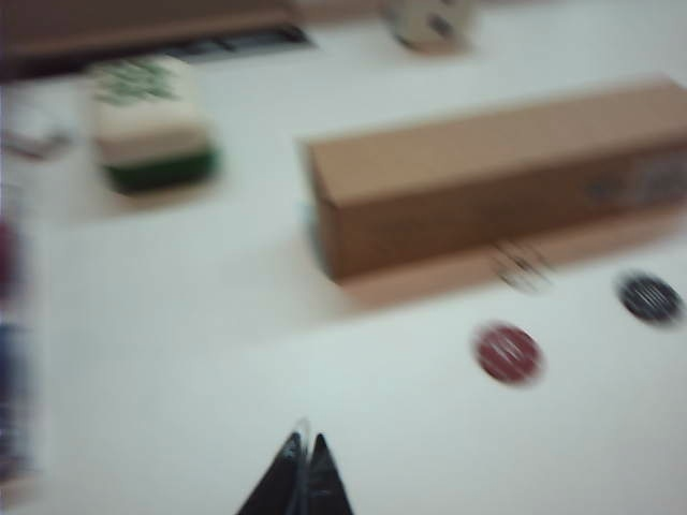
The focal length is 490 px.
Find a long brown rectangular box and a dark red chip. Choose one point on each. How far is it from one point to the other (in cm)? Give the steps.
Long brown rectangular box: pixel (505, 171), depth ≈ 29.9 cm
Dark red chip: pixel (509, 354), depth ≈ 29.3 cm
Gap in the image plane ≈ 11.1 cm
Depth gap = 29.9 − 29.3 = 0.6 cm
Distance = √(gap in the image plane² + depth gap²) = √(11.1² + 0.6²) = 11.1 cm
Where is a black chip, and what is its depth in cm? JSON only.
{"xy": [647, 296], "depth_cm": 32.1}
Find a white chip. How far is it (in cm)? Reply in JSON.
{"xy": [522, 267], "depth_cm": 33.7}
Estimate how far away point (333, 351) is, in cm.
29.5
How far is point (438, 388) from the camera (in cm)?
28.1
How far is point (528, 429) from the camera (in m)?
0.266
